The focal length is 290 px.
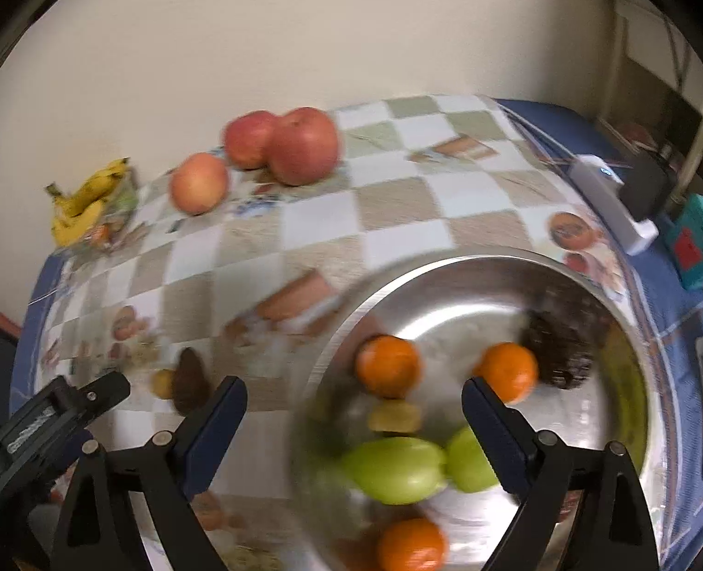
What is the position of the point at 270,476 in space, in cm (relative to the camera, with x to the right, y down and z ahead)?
(-5.3, 12.2, 14.7)

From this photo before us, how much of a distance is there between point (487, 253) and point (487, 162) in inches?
5.82

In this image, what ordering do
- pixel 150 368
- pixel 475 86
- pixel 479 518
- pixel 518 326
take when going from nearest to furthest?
pixel 479 518, pixel 518 326, pixel 150 368, pixel 475 86

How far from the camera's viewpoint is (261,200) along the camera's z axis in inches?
10.61

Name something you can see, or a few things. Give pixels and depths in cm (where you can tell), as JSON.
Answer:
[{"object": "dark scaly fruit", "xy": [561, 348], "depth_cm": 12.9}, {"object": "teal box", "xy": [696, 242]}, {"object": "steel bowl", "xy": [469, 270], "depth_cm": 16.6}, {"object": "checkered cloth", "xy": [307, 224], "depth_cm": 23.4}, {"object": "dark brown fruit", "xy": [189, 385], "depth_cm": 16.1}, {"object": "small yellow fruit", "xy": [163, 383], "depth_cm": 17.0}]

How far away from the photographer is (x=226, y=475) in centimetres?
15.0

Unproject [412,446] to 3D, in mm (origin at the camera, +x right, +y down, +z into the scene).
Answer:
(30, 79, 122)

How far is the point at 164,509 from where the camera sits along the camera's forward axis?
36mm

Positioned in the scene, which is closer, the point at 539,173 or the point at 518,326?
the point at 518,326

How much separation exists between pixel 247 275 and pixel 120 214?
0.974ft

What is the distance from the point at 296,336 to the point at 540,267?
170 millimetres

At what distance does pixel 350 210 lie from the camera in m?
0.232

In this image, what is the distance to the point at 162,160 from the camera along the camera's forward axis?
0.356 meters

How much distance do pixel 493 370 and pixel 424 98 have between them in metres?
0.348

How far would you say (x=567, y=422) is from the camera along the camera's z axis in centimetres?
12.8

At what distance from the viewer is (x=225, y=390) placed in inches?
3.50

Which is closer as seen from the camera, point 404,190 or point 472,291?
point 472,291

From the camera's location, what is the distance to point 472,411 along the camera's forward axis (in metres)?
0.091
